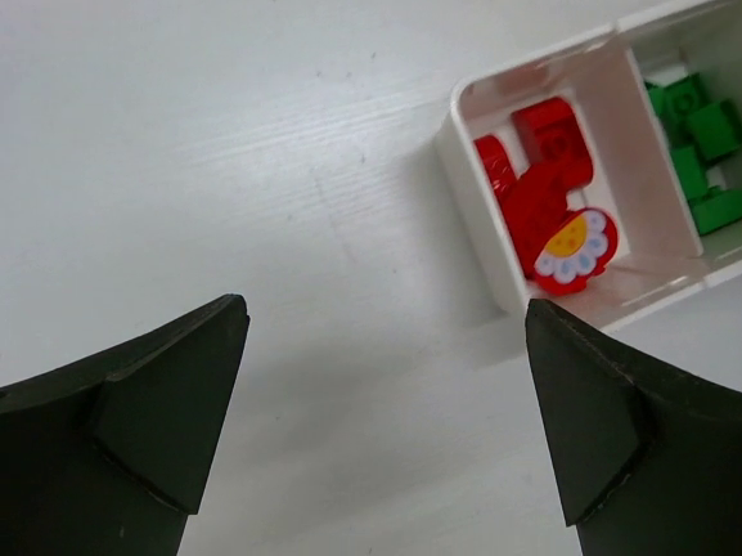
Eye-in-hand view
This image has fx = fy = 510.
Which way would a fan aimed from the lego at column 547, row 125 at the small green brick at column 684, row 157 push the air, left or right as seen by the camera?
A: right B: left
A: right

To narrow the gap between the small green brick at column 684, row 157 and the lego at column 547, row 125 by nudging only the lego at column 547, row 125, which side of the lego at column 547, row 125 do you touch, right or left, in the camera's view?
A: left B: right
A: left

